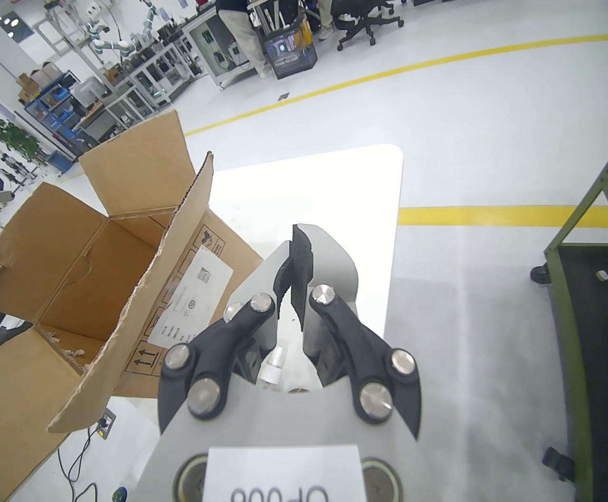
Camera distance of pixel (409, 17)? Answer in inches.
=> 82.6 in.
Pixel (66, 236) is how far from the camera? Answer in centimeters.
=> 40.2 cm.
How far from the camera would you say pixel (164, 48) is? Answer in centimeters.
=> 396.1 cm.
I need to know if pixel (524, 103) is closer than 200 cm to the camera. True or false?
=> True.
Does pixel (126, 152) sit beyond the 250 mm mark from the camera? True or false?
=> True.
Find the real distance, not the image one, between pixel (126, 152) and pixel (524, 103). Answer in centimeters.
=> 172.6 cm.
